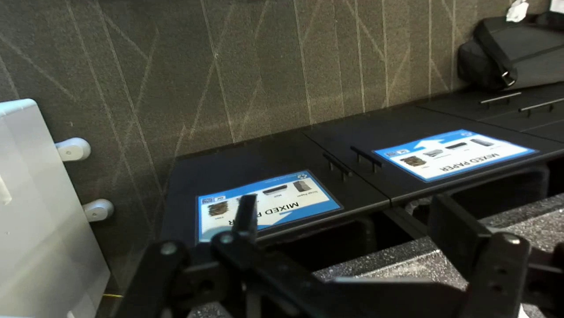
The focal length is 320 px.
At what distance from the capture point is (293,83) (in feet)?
3.977

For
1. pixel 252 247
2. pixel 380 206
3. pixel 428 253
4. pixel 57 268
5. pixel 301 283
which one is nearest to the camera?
pixel 301 283

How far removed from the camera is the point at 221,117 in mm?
1184

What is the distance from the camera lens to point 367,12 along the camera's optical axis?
1193mm

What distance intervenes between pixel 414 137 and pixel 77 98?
3.462ft

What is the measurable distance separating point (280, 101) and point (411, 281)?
45.44 inches

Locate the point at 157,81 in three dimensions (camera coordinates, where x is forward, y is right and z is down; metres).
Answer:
(1.089, -0.422, -0.269)

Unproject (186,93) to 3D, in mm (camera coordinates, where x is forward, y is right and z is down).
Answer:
(1127, -338, -234)

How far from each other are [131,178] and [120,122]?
0.210 m

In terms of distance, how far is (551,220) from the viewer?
499 mm

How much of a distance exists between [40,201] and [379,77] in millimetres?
1205

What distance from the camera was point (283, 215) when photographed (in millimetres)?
648

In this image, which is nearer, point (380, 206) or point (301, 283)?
point (301, 283)

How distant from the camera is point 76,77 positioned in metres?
1.023

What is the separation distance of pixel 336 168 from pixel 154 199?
0.757m

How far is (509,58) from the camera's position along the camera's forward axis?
1160 mm

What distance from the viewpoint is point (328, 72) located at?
1231 millimetres

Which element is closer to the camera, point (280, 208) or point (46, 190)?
point (280, 208)

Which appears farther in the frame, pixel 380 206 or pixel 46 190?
pixel 46 190

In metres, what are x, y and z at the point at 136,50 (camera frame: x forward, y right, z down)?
(1.042, -0.474, -0.357)

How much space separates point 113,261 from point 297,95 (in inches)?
38.41

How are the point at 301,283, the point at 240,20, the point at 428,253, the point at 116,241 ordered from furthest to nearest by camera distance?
1. the point at 116,241
2. the point at 240,20
3. the point at 428,253
4. the point at 301,283

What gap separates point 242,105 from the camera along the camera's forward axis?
118.9 centimetres
